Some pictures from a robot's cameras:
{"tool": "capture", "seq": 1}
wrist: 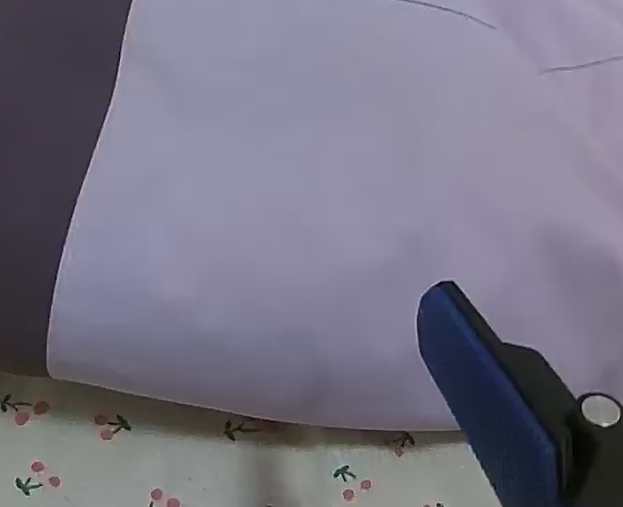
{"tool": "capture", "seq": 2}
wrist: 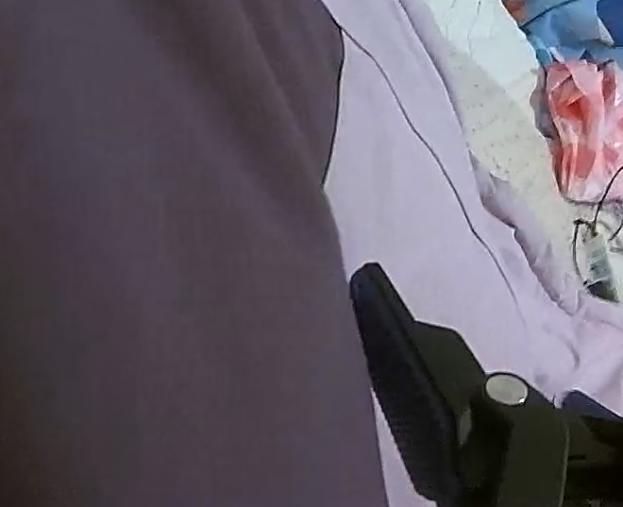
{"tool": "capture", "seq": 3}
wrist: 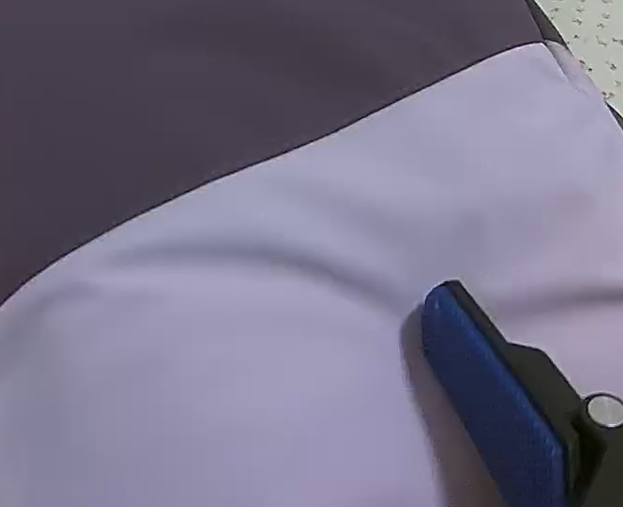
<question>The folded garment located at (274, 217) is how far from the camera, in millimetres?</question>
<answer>123 mm.</answer>
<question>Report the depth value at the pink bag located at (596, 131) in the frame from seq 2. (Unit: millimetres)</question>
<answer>986 mm.</answer>
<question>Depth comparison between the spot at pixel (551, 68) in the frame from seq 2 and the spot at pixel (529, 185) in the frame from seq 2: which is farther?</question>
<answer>The spot at pixel (551, 68) in the frame from seq 2.</answer>
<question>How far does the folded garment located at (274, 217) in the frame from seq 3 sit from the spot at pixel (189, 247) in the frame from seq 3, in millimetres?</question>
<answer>19 mm.</answer>
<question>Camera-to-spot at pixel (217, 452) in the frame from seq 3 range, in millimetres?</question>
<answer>97 mm.</answer>
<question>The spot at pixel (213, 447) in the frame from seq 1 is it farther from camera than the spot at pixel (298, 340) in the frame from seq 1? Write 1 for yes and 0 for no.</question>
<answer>1</answer>
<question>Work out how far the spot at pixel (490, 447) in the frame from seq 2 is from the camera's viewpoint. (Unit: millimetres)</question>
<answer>85 mm.</answer>
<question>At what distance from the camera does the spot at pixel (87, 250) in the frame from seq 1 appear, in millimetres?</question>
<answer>144 mm.</answer>
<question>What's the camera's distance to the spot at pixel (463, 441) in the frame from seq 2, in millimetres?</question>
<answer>85 mm.</answer>
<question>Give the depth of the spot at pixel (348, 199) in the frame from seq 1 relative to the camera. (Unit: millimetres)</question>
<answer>165 mm.</answer>
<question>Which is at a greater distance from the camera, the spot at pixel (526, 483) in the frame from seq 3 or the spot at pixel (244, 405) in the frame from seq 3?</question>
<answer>The spot at pixel (244, 405) in the frame from seq 3.</answer>
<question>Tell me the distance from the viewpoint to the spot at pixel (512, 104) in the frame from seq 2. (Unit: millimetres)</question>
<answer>895 mm.</answer>
